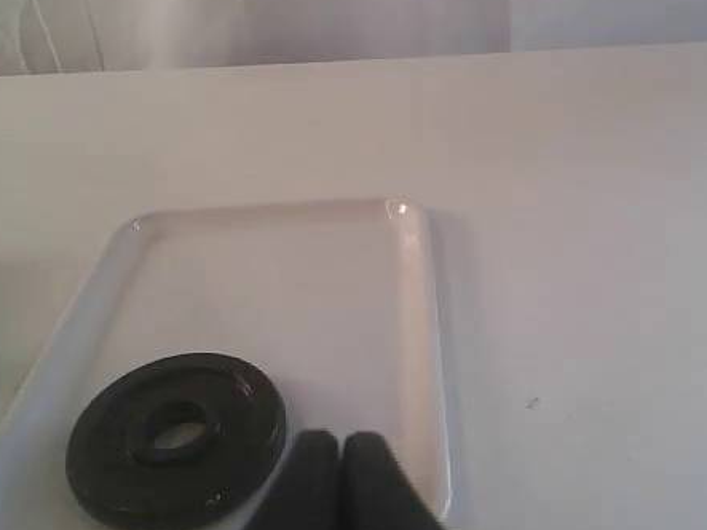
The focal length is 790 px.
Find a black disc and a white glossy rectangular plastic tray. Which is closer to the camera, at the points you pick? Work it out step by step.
Black disc: pixel (144, 484), depth ≈ 31.3 cm
White glossy rectangular plastic tray: pixel (318, 292), depth ≈ 41.4 cm
Compare the depths: 31.3 < 41.4
Answer: black disc
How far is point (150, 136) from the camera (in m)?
0.58
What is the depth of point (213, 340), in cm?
39.2
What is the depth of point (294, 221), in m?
0.47
